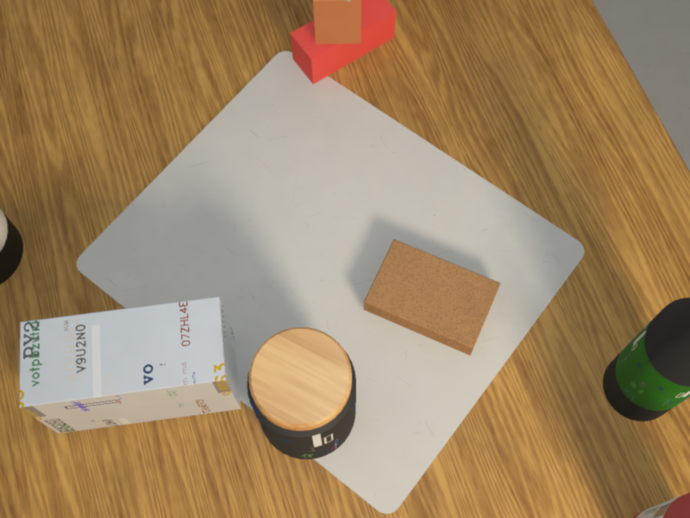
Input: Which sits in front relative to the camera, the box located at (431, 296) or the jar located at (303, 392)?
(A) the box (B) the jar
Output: B
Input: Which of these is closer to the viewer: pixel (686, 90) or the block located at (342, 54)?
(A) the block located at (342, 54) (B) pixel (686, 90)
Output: A
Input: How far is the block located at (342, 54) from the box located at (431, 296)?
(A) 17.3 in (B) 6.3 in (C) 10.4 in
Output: C
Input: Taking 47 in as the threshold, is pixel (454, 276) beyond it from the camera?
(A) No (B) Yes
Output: A
